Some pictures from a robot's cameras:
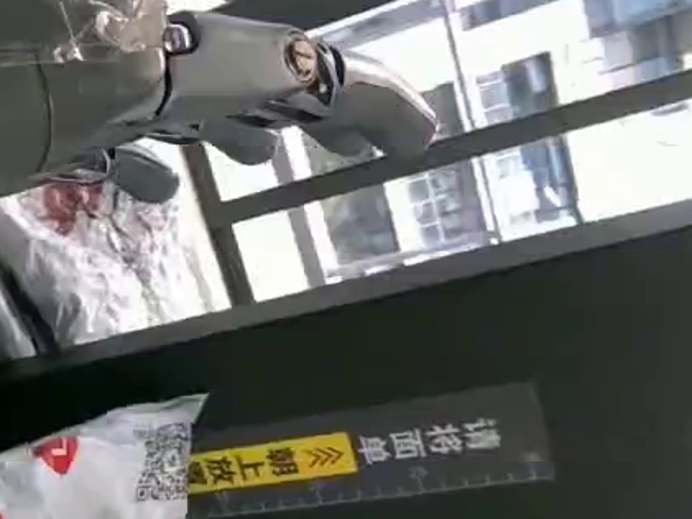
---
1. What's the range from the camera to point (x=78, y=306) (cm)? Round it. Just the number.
38
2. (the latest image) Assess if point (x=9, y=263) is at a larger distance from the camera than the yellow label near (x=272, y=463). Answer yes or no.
yes
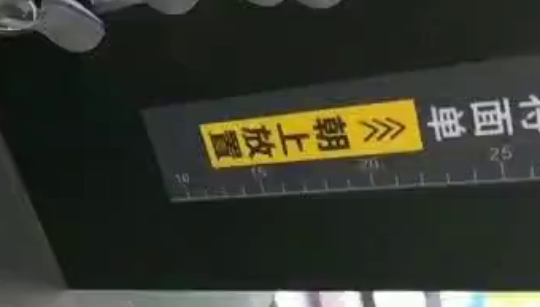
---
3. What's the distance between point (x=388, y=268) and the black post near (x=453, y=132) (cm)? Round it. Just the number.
6
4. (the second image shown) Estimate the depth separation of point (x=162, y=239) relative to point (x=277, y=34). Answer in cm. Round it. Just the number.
6
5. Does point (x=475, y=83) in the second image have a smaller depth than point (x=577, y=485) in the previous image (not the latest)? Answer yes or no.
yes
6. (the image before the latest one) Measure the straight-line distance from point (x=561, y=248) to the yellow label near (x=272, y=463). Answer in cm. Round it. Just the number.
15
